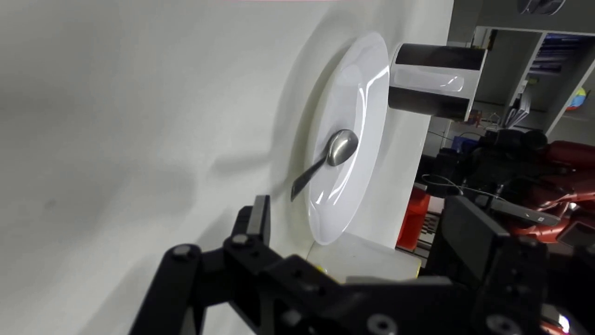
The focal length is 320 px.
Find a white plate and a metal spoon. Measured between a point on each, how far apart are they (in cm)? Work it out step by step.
White plate: pixel (354, 100), depth ≈ 29.4 cm
Metal spoon: pixel (341, 144), depth ≈ 27.2 cm
Offset in the image plane ≈ 4.5 cm
Depth offset = 29.4 - 27.2 = 2.2 cm
Total distance = √(offset in the image plane² + depth offset²) = √(4.5² + 2.2²) = 5.0 cm
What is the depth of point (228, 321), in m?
0.203
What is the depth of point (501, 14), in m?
2.194
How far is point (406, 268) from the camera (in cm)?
28.1
